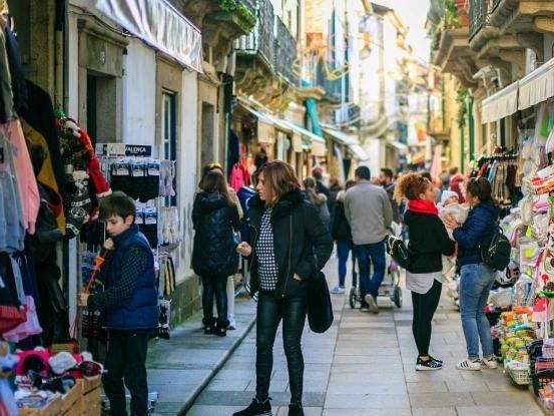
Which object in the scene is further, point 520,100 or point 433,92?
point 433,92

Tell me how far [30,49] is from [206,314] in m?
4.54

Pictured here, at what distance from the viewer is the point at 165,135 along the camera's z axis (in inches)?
538

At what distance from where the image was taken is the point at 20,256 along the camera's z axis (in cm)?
628

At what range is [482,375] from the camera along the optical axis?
32.3 ft

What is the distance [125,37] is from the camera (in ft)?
36.4

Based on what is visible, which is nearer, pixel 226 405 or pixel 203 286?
pixel 226 405

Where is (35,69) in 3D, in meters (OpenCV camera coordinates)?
(-1.87, -1.07, 8.42)

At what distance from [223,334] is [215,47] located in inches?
226

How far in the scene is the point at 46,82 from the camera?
8.38 m

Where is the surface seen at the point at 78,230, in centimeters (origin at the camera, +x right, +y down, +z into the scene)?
(-150, 17, 821)

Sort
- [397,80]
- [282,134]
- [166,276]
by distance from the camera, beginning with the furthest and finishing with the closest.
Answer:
[397,80] > [282,134] > [166,276]

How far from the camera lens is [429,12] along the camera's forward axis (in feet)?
97.6

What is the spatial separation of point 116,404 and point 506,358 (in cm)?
399

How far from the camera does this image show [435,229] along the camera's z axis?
32.5ft

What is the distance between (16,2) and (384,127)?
63956mm

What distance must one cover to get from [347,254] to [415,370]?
651 cm

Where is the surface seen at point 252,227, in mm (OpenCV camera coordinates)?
(-179, 143, 8036)

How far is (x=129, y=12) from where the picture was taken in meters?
7.13

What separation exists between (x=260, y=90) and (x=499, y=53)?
313 inches

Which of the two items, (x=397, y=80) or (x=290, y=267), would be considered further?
(x=397, y=80)

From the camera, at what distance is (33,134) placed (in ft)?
23.8

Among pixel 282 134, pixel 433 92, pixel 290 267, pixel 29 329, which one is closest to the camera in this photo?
pixel 29 329
